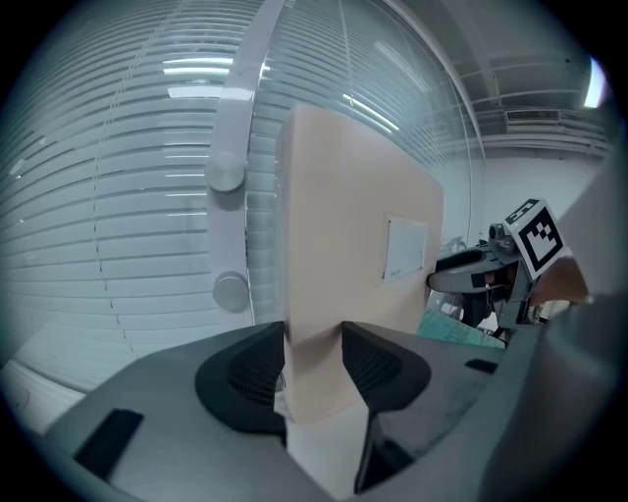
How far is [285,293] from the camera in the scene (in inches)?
3.63

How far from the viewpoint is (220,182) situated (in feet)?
0.33

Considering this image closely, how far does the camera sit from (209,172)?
0.304ft

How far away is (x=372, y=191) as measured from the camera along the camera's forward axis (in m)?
0.10

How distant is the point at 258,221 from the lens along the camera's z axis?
0.484 feet

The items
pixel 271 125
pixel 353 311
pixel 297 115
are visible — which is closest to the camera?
pixel 297 115

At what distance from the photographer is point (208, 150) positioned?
4.32 inches

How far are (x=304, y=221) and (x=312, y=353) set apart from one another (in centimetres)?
9.6

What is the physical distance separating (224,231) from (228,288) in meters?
0.05

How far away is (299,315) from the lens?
92mm

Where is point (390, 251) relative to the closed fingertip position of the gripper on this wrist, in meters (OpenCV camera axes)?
(0.054, -0.053, 0.003)

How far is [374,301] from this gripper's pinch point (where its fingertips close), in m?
0.04

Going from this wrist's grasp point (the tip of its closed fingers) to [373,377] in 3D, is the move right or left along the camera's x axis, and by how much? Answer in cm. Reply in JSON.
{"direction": "right", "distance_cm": 2.4}

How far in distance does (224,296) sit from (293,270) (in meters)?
0.08

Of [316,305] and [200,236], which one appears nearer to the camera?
[316,305]

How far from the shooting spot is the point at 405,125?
236 mm

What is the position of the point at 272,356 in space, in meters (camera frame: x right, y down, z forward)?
(-0.026, 0.066, 0.079)

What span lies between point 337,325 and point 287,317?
37 mm

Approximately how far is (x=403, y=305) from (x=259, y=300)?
0.521 feet

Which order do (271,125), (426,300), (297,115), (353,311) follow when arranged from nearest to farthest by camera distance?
1. (297,115)
2. (353,311)
3. (271,125)
4. (426,300)

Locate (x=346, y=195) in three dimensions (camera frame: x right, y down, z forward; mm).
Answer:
(21, -36, 91)

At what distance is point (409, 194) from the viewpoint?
0.381ft

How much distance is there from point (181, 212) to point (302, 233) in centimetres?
12.7

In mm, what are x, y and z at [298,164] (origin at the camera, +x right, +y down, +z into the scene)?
(-9, -49, 77)

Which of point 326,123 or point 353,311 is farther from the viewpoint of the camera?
point 353,311

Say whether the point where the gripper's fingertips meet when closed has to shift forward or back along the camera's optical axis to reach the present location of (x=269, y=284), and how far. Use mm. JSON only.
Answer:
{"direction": "forward", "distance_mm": 56}

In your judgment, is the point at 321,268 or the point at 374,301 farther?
the point at 374,301
